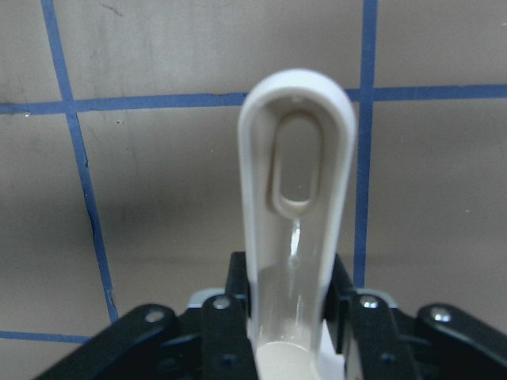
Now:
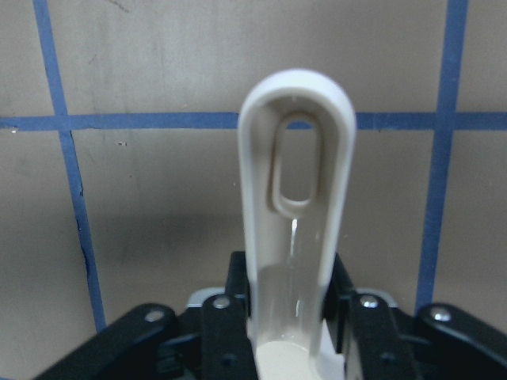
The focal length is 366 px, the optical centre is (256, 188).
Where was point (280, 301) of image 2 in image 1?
moved
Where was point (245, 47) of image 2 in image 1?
[216, 42]
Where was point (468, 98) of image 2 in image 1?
[384, 77]
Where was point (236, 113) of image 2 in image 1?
[211, 95]
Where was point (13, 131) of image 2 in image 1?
[27, 115]
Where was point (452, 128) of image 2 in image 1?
[374, 100]
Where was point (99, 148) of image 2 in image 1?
[100, 126]
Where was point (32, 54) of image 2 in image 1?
[41, 50]
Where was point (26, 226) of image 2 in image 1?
[39, 195]
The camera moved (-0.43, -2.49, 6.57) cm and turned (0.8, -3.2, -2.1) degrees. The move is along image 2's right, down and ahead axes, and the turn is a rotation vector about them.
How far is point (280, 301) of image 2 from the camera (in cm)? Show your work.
Same point in image 1: it moved, so can't triangulate
Depth by eye ≈ 14.7 cm
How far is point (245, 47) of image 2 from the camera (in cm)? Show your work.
Same point in image 1: (216, 42)
Lens distortion: small
With the camera's turn undone = (216, 42) rotated by (-0.8, 3.2, 2.1) degrees = (242, 47)
Parallax in x = 242 - 245 = -3 px, too small to triangulate
Depth by eye ≈ 21.8 cm
